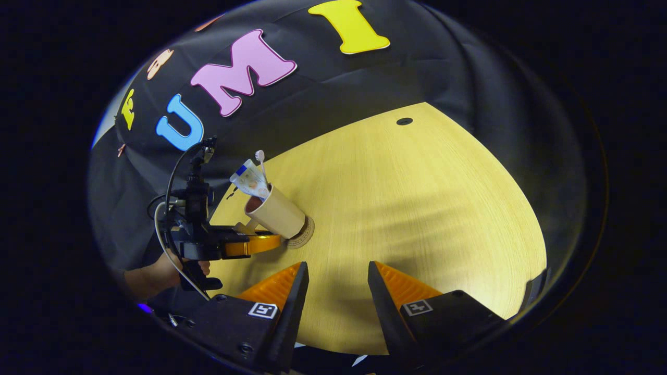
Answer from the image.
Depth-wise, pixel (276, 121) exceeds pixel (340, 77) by 152 millimeters.
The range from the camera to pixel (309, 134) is 649 millimeters.
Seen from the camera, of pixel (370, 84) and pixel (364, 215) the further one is pixel (370, 84).
